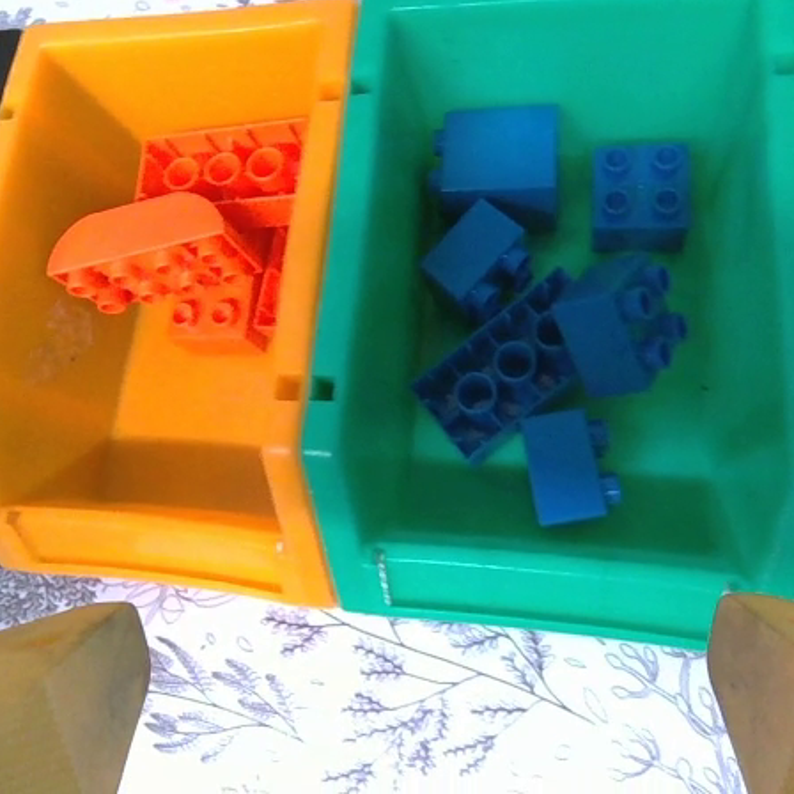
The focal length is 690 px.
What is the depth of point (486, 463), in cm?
23.5
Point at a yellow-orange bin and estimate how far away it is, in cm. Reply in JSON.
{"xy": [101, 449], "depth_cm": 26.3}
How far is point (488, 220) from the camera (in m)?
0.225
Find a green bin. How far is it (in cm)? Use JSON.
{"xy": [688, 54], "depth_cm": 20.1}
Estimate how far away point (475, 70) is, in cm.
21.9
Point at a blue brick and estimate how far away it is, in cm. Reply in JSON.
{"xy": [640, 181], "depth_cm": 23.1}
